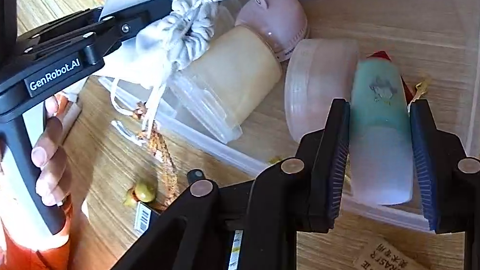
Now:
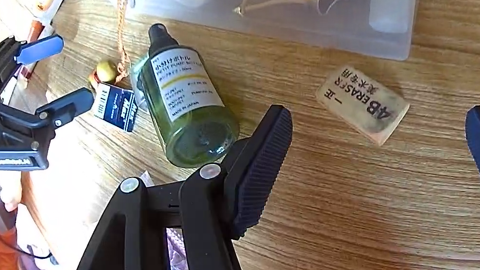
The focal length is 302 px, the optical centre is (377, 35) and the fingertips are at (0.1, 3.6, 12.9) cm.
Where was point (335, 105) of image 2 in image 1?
out of view
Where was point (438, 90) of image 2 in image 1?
[461, 257]
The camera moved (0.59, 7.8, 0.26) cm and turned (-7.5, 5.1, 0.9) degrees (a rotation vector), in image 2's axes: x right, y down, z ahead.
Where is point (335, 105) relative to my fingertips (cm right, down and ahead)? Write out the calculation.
Match in image 1: out of view, so can't triangulate
Estimated depth ≈ 14.6 cm
Right of the camera = (x - centre x) × depth / focal length = (335 - 377) × 14.6 / 302 = -2.0 cm
Down from the camera = (y - centre y) × depth / focal length = (105 - 35) × 14.6 / 302 = 3.4 cm
From the fingertips = (right, down, depth) - fingertips = (-2.0, 3.4, 14.6) - (0.1, 3.6, 12.9) = (-2.1, -0.2, 1.7) cm
If I closed now, would that point be between the fingertips? no
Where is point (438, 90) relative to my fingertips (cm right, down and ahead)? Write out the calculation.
Match in image 1: (461, 257)
Lens distortion: too large to triangulate
Estimated depth ≈ 14.7 cm
Right of the camera = (x - centre x) × depth / focal length = (438 - 377) × 14.7 / 302 = 3.0 cm
Down from the camera = (y - centre y) × depth / focal length = (90 - 35) × 14.7 / 302 = 2.7 cm
From the fingertips = (right, down, depth) - fingertips = (3.0, 2.7, 14.7) - (0.1, 3.6, 12.9) = (2.9, -0.9, 1.8) cm
If I closed now, would that point be between the fingertips? no
